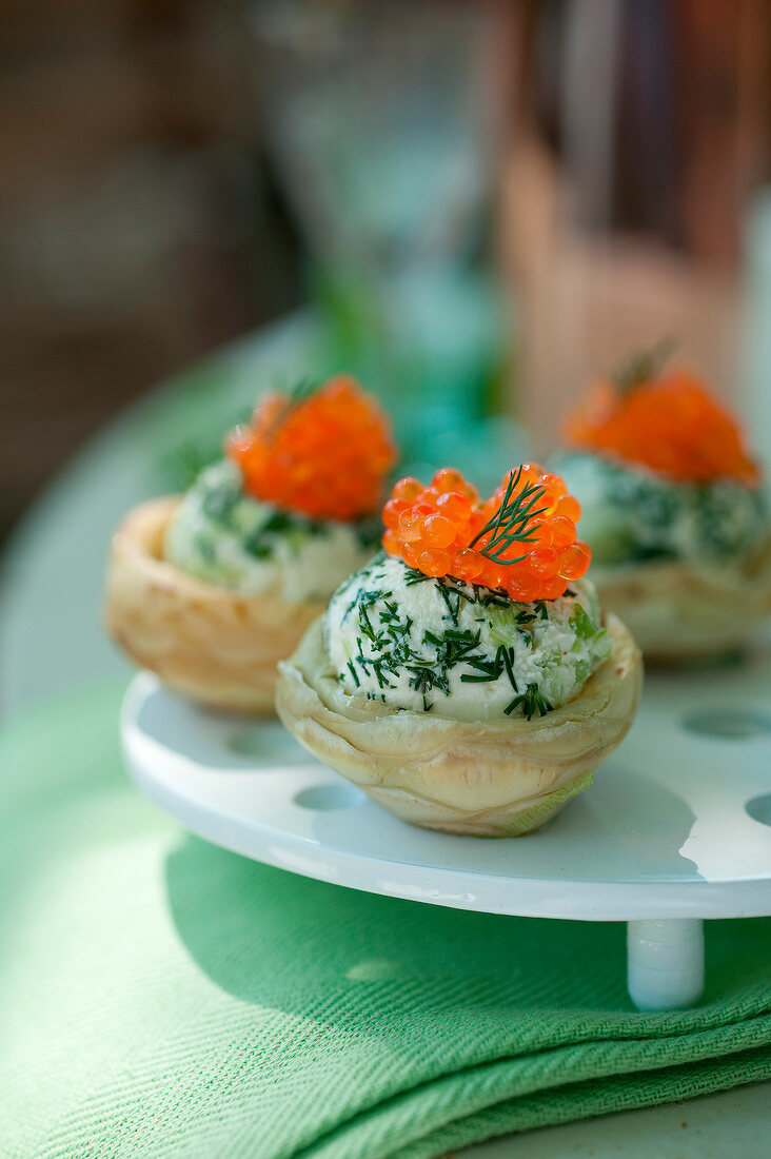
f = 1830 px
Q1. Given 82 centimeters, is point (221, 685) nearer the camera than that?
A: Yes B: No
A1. A

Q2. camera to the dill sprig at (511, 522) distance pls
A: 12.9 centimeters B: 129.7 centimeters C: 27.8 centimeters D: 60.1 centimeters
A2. C

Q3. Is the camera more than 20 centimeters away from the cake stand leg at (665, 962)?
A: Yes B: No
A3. A

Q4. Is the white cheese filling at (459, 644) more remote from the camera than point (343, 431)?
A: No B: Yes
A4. A

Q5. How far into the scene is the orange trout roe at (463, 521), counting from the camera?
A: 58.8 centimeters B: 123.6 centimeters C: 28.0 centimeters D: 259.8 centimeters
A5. C

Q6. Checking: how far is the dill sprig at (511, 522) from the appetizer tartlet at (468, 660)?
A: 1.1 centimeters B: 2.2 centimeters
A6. B

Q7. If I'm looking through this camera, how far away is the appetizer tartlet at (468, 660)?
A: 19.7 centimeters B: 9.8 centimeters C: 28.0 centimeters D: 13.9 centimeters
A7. C

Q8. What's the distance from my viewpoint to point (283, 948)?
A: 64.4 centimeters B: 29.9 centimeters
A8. B

